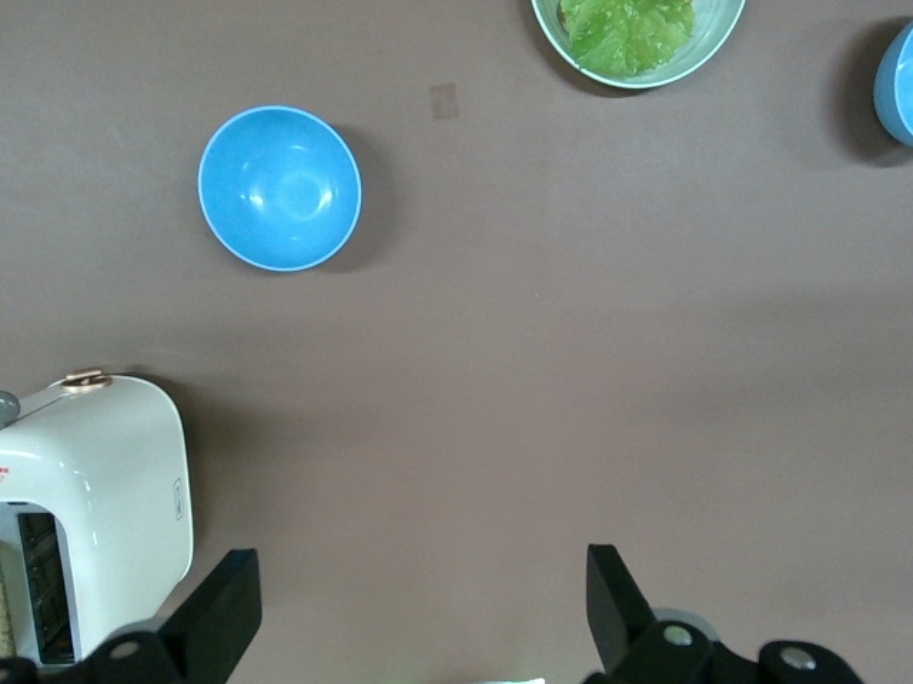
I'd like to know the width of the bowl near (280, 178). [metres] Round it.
0.14 m
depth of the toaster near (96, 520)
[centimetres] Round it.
41 cm
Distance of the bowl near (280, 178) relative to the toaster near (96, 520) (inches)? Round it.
12 in
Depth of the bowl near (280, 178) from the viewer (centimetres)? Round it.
50 cm
